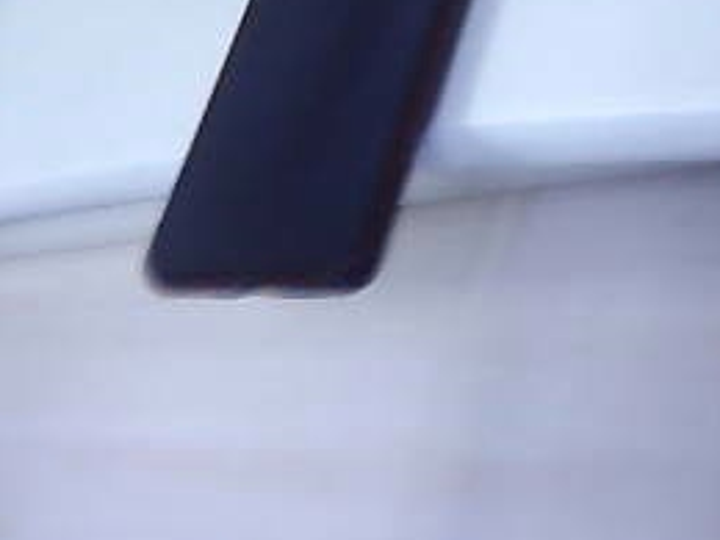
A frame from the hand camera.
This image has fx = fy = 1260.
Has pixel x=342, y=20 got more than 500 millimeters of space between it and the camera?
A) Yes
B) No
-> B
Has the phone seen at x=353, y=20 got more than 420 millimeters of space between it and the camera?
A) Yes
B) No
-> B
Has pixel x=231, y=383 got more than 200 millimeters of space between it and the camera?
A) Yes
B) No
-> A
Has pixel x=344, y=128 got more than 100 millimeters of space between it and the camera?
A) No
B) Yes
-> B
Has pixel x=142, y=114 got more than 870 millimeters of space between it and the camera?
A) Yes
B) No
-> B
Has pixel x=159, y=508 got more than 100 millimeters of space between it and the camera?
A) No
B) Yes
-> B
